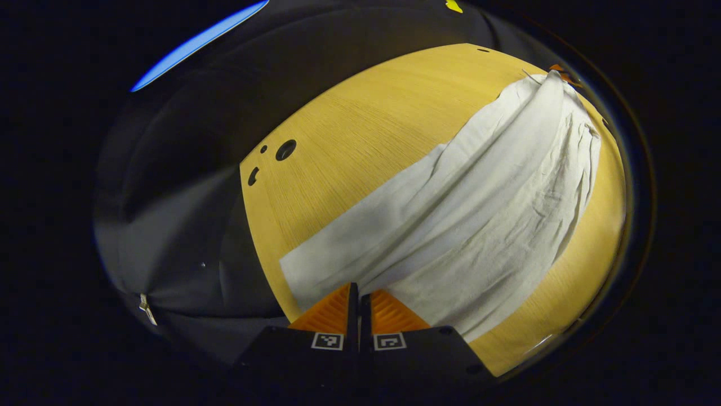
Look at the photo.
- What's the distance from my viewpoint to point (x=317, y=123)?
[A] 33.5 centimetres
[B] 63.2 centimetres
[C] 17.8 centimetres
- [A] 33.5 centimetres
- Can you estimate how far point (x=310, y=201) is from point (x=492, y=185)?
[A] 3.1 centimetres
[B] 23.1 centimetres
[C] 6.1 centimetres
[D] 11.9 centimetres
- [B] 23.1 centimetres
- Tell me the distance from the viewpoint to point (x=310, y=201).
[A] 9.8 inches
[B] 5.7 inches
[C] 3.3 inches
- [A] 9.8 inches
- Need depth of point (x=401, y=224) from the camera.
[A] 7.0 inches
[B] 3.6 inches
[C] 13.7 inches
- [A] 7.0 inches
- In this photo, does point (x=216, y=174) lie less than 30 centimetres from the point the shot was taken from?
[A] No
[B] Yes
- [A] No
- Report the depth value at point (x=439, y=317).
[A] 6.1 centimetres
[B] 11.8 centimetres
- [B] 11.8 centimetres
